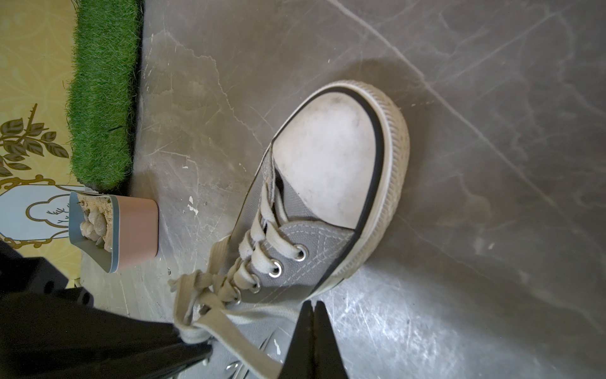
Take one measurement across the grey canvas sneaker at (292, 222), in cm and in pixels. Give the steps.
Actual size ≈ 8.7 cm
Opposite edges: (248, 191), (357, 269)
Size in pixels = √((357 - 248)² + (269 - 191)²) = 134 px
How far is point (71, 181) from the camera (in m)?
0.536
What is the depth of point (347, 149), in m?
0.096
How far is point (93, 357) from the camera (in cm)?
9.2
